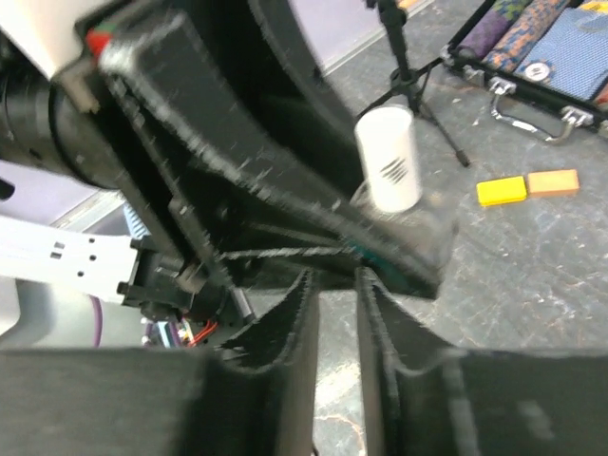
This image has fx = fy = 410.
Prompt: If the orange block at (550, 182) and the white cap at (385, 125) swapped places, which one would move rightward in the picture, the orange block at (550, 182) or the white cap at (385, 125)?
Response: the white cap

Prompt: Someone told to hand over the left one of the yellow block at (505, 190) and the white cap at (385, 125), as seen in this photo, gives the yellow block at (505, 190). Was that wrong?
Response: yes

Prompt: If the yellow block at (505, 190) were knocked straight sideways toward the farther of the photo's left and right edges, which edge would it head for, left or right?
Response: left

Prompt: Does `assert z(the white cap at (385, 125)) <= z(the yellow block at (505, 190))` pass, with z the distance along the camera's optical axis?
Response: yes

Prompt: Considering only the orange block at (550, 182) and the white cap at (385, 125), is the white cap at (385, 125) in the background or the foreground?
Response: the foreground

